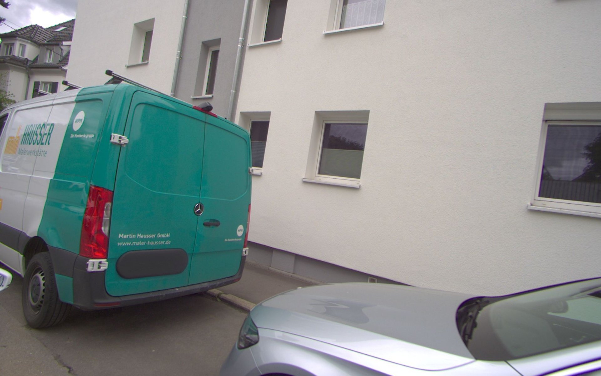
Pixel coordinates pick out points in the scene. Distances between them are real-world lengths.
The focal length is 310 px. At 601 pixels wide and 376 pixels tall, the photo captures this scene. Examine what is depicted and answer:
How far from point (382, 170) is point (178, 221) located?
333 cm

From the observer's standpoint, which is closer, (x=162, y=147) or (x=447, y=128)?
(x=162, y=147)

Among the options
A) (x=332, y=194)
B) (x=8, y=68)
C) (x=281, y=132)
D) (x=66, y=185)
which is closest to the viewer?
(x=66, y=185)

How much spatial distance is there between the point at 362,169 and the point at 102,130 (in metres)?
3.75

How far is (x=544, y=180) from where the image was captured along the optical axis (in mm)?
4192

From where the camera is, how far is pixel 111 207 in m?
2.56

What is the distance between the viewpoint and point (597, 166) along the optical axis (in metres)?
6.76

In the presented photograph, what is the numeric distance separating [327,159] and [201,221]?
3.33 m

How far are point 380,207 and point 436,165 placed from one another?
1051 millimetres

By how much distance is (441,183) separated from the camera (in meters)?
4.62

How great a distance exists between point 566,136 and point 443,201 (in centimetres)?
351

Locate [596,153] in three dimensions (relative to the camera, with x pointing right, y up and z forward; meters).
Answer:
(6.40, 0.91, 6.72)

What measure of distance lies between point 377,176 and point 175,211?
3.29 metres

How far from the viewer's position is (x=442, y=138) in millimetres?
4661

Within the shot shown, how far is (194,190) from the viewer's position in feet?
10.5

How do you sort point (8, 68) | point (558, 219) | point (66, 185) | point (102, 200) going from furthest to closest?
point (8, 68)
point (558, 219)
point (66, 185)
point (102, 200)

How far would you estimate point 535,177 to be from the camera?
4016 mm

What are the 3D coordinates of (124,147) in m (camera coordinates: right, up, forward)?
(-1.52, 0.40, 2.64)

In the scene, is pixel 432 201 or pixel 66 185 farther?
pixel 432 201

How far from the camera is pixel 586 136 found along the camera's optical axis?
5782 mm

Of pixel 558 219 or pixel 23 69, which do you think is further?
pixel 23 69

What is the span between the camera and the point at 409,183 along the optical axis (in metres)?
4.85

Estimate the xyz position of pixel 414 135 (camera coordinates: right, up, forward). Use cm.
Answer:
(177, 93, 487)
